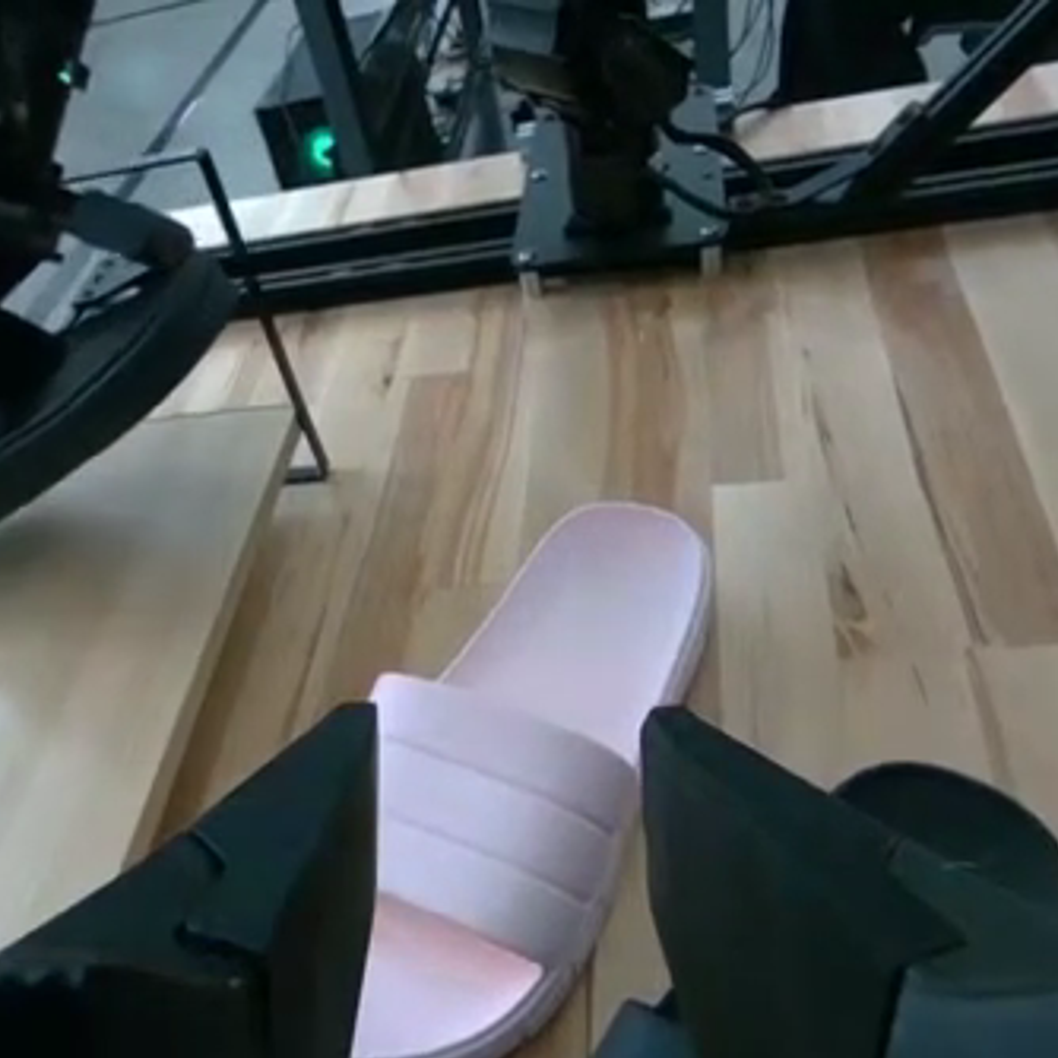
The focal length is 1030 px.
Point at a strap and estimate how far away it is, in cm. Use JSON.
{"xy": [505, 790], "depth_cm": 32.6}
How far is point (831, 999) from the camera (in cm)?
6.3
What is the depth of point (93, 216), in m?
0.404
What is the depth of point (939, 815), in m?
0.313
